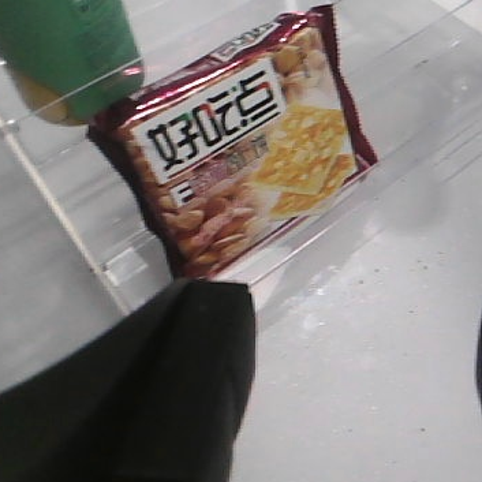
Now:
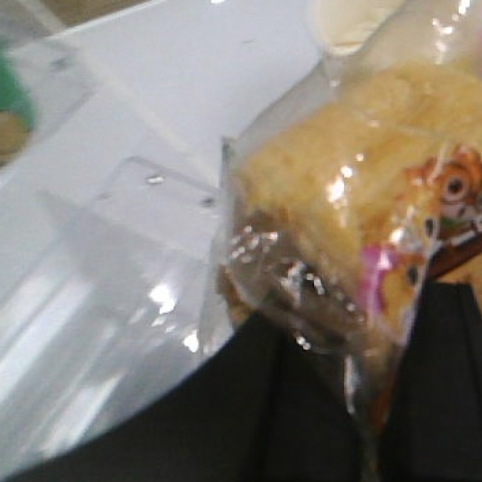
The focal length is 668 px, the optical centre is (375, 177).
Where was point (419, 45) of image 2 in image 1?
out of view
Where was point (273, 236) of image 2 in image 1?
out of view
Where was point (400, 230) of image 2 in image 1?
out of view
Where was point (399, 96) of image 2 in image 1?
out of view
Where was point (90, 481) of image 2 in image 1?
on the gripper
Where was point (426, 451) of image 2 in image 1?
on the gripper
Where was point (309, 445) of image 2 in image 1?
on the gripper
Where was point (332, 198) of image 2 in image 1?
out of view
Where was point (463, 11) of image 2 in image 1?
out of view
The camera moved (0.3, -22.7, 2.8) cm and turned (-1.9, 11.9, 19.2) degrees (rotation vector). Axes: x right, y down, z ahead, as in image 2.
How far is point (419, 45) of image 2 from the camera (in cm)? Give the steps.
Match in image 1: out of view, so can't triangulate
Depth by eye ≈ 12.3 cm
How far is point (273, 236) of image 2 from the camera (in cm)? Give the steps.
Match in image 1: out of view, so can't triangulate
Depth by eye ≈ 10.1 cm
